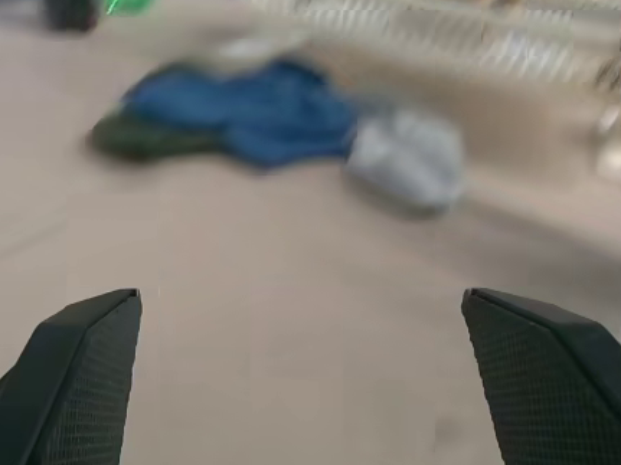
The distance between the lens and point x=307, y=53 is 52.1 centimetres.
In this photo, of point x=355, y=202 and point x=215, y=85, the one closer to the camera is point x=355, y=202.
From the lens, point x=542, y=62 is about 40.3 centimetres away.
Measured from the camera, the farther of point x=58, y=164 and point x=614, y=149 is point x=614, y=149.
The range from the camera to point x=604, y=71 is 38.8 centimetres.
A string stretched from point x=542, y=62 to point x=355, y=202 would measure 16.9 centimetres.
The estimated distance from point x=614, y=149 to point x=604, y=71 is 11.1 centimetres.
From point x=307, y=53 to point x=58, y=164 it is 27.1 centimetres.
